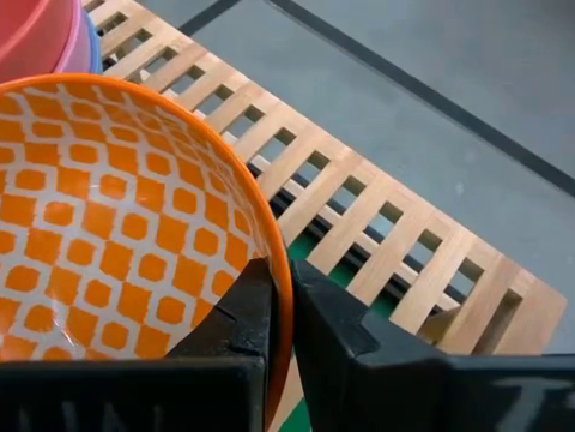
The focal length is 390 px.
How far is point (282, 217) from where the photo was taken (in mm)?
225

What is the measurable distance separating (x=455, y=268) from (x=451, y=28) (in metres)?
1.696

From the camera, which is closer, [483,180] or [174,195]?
[174,195]

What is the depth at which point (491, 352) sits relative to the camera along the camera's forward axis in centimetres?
21.5

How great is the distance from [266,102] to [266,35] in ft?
4.708

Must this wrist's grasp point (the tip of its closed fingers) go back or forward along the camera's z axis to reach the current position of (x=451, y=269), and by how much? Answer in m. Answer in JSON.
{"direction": "forward", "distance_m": 0.119}

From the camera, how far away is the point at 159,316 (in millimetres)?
132

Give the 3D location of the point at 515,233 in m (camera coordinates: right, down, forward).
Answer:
(0.699, 0.054, 1.261)

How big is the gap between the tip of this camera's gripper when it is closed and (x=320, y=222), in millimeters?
125

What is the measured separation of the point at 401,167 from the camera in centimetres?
132.7

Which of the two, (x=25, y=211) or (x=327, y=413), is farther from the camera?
(x=25, y=211)

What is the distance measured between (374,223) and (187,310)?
0.140m

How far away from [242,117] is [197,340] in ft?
0.694

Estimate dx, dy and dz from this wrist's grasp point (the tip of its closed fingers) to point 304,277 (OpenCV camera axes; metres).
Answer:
(0.003, -0.004, -0.016)

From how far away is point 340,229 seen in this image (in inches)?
8.96

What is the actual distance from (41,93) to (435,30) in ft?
5.889

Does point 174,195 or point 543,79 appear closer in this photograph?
point 174,195

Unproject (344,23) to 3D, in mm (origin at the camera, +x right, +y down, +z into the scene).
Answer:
(226, -776, 1597)

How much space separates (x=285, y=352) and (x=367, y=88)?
58.79 inches

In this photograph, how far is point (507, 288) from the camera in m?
0.229

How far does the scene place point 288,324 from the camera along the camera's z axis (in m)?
0.085

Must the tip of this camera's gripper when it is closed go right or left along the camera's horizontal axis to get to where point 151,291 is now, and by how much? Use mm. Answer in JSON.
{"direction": "left", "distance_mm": 48}

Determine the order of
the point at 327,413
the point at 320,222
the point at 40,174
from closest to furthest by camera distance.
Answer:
the point at 327,413 → the point at 40,174 → the point at 320,222

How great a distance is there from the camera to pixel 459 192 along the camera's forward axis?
4.286ft

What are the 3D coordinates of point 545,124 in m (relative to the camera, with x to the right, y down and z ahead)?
(0.906, -0.323, 1.453)

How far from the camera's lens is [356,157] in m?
0.249

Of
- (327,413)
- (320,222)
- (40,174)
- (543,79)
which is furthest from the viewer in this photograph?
(543,79)
